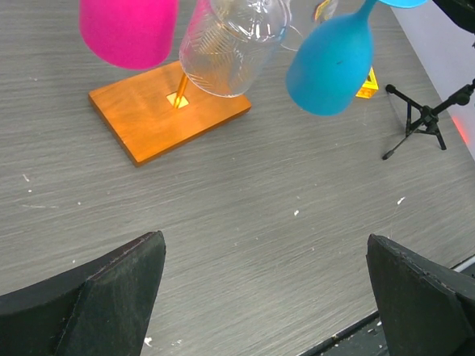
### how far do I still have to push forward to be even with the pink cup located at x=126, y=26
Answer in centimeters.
20.7 centimeters

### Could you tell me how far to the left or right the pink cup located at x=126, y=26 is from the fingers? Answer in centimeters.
left by 11.5 centimeters

